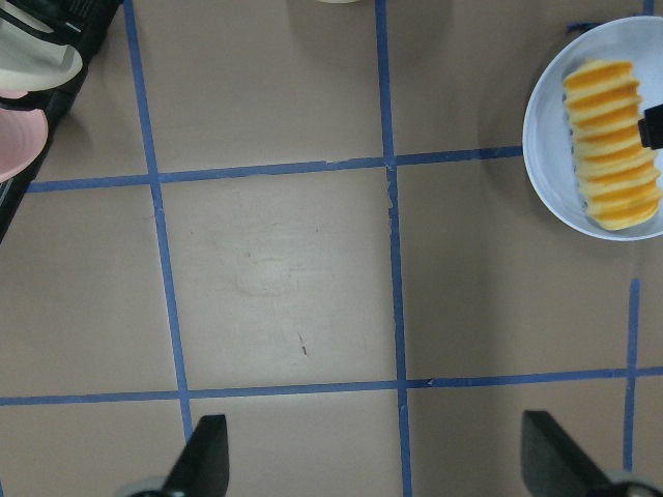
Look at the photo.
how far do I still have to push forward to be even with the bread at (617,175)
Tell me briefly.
11.0 inches along the approach axis.
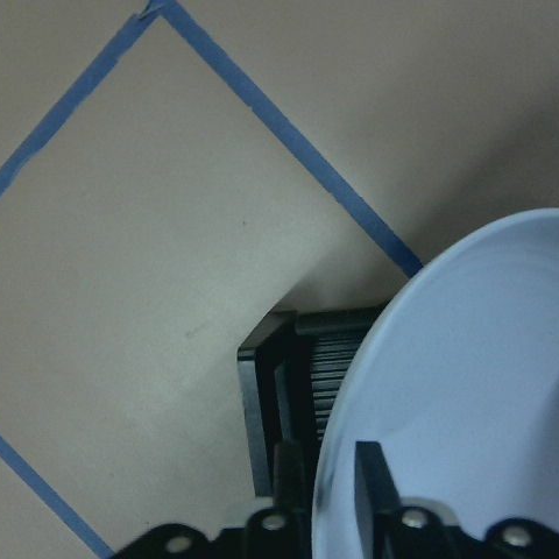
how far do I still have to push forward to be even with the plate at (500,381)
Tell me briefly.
2.3 inches along the approach axis.
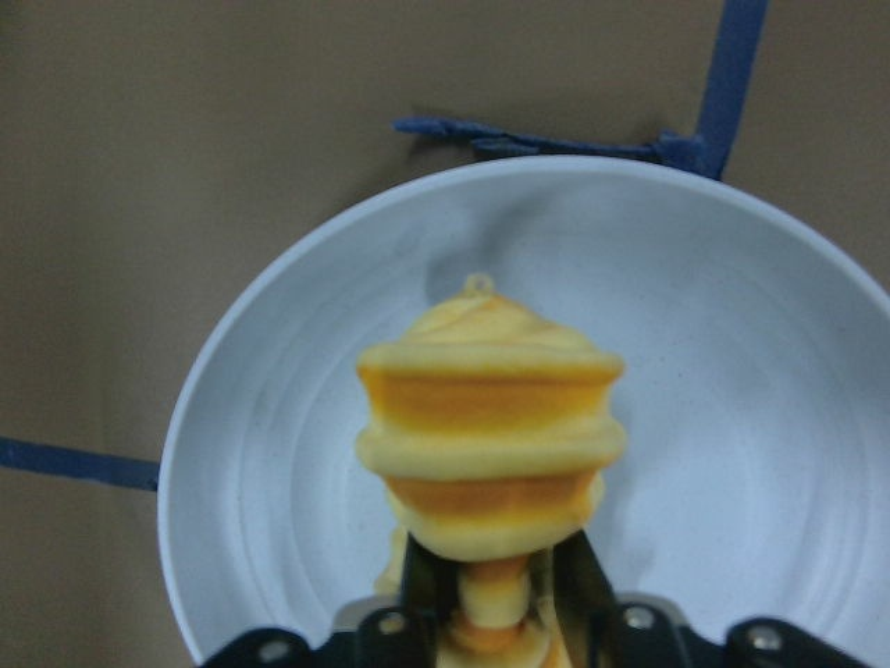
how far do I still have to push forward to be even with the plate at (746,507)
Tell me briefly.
0.9 inches along the approach axis.
